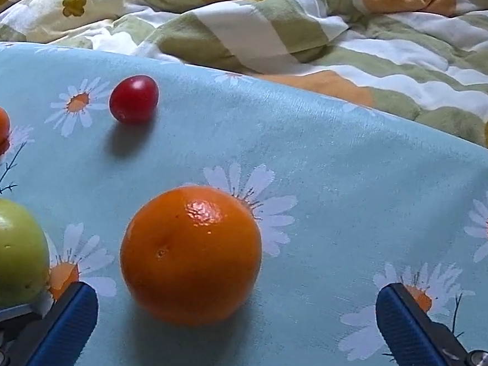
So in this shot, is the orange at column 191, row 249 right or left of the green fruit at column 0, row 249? right
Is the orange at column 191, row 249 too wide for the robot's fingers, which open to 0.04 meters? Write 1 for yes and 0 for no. 1
